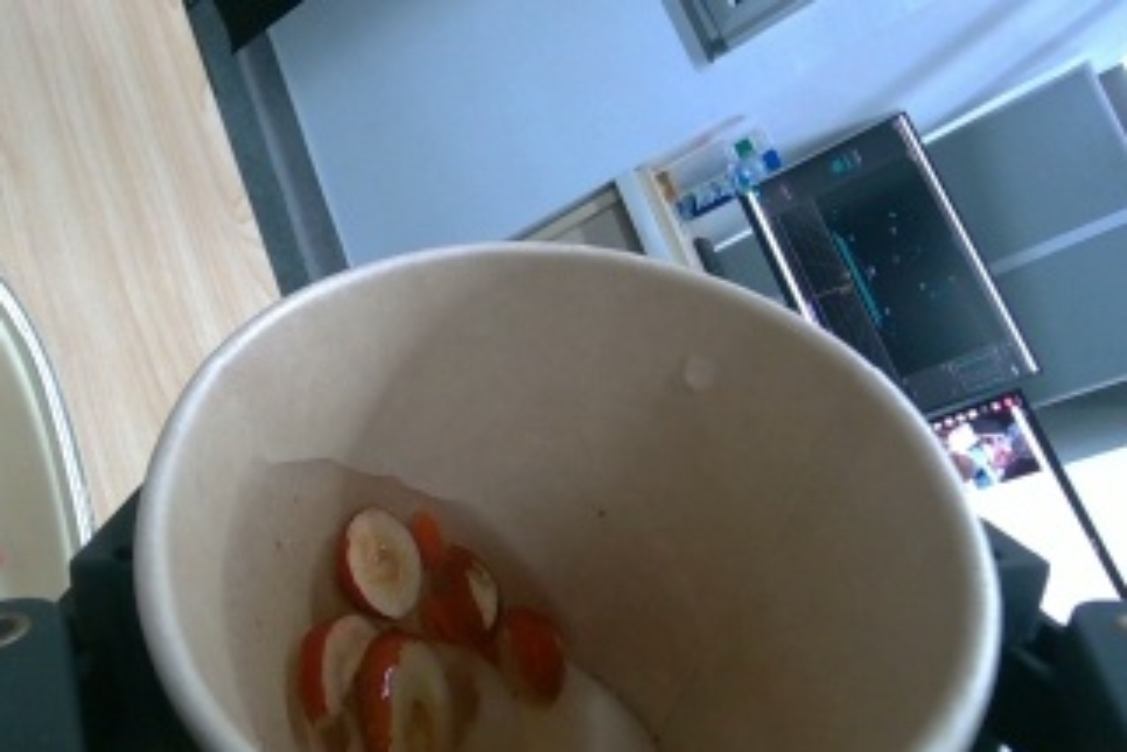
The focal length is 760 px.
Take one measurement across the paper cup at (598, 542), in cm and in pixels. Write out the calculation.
Real size ~ 7.6 cm
Edge pixels: (138, 542), (985, 542)
Apparent size = 985 - 138 = 847 px
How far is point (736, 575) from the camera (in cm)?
9.9
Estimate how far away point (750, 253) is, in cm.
181.6
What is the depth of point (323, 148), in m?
1.678
